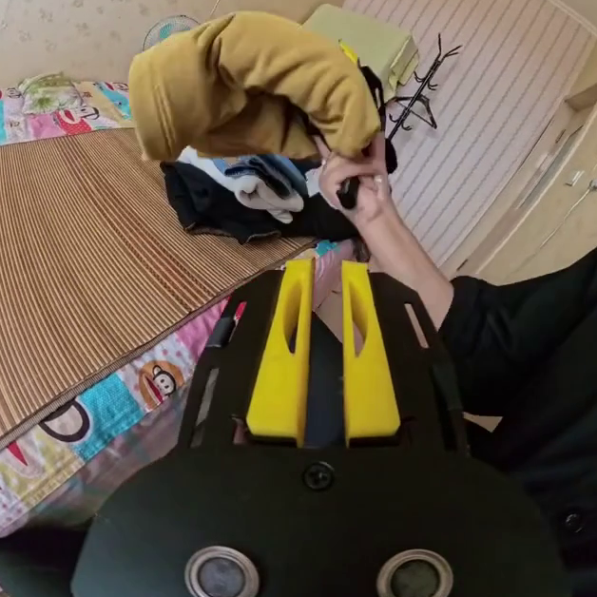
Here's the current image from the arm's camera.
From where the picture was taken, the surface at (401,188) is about 216 cm away.
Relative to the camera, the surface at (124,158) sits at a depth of 63 cm.
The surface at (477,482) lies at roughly 4 cm from the camera.
